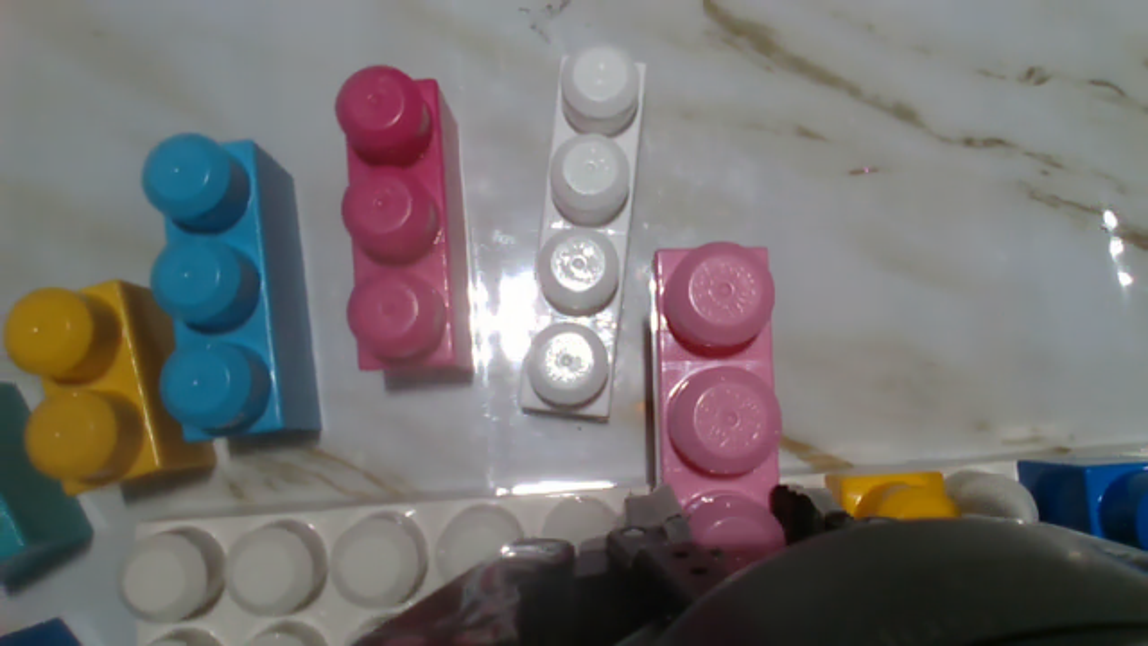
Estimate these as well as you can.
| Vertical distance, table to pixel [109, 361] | 4.0 cm |
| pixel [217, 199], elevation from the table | 5.3 cm |
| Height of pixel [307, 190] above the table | 0.0 cm |
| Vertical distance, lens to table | 29.4 cm |
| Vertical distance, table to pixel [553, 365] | 3.8 cm |
